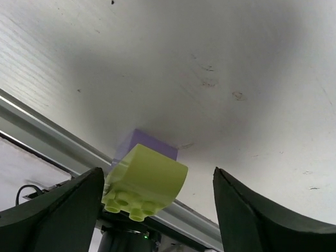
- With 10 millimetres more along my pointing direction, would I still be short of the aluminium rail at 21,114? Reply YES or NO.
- YES
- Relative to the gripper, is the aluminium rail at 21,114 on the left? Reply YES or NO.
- YES
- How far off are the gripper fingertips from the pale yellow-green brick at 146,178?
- Around 20 millimetres
